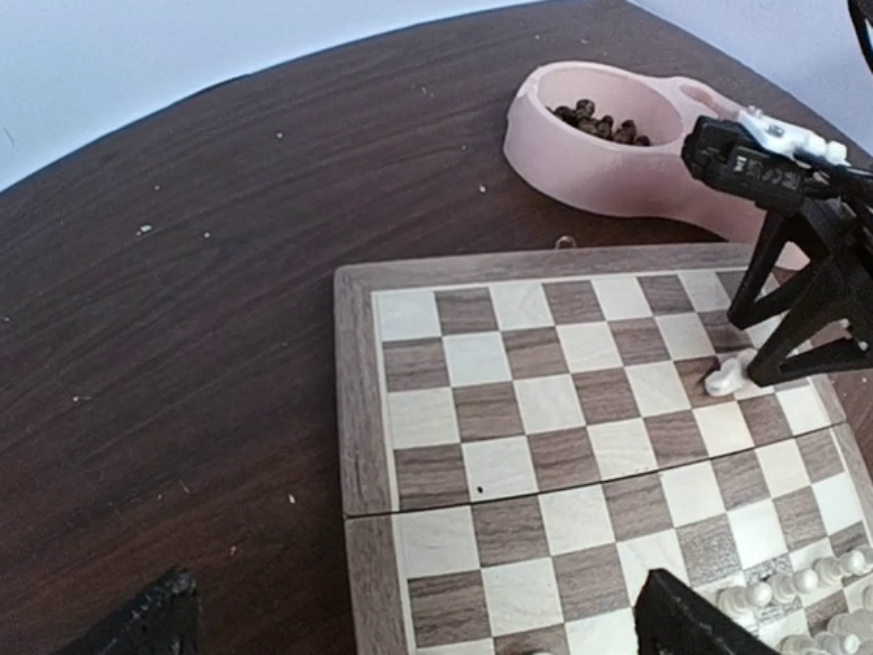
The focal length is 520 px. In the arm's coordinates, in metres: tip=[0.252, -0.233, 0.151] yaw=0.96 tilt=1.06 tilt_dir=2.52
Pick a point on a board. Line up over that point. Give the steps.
Board: pixel (540, 451)
Spot straight below the gripper: (416, 638)
Gap right in the image ≈ 0.057 m
Gap up in the image ≈ 0.083 m
Image right, in the arm's axes = (cos(yaw), sin(yaw)) = (cos(0.96), sin(0.96)) = (0.574, 0.819)
Image up, in the arm's axes = (-sin(yaw), cos(yaw)) = (-0.819, 0.574)
Move = gap right × image right + gap up × image up = 0.057 × (0.574, 0.819) + 0.083 × (-0.819, 0.574) = (-0.035, 0.094) m
Goal = tip + move = (0.252, -0.233) + (-0.035, 0.094) = (0.217, -0.139) m
Distance to move = √((-0.035)² + 0.094²) = 0.100 m
Lined up already (within 0.02 m)? 0.100 ≥ 0.02, so no
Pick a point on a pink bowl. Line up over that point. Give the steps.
Pink bowl: pixel (595, 175)
Spot straight below the gripper: (416, 638)
Gap right in the image ≈ 0.125 m
Gap up in the image ≈ 0.282 m
Image right, in the arm's axes = (cos(yaw), sin(yaw)) = (cos(0.96), sin(0.96)) = (0.574, 0.819)
Image up, in the arm's axes = (-sin(yaw), cos(yaw)) = (-0.819, 0.574)
Move = gap right × image right + gap up × image up = 0.125 × (0.574, 0.819) + 0.282 × (-0.819, 0.574) = (-0.159, 0.264) m
Goal = tip + move = (0.252, -0.233) + (-0.159, 0.264) = (0.093, 0.031) m
Distance to move = √((-0.159)² + 0.264²) = 0.308 m
Lined up already (within 0.02 m)? 0.308 ≥ 0.02, so no
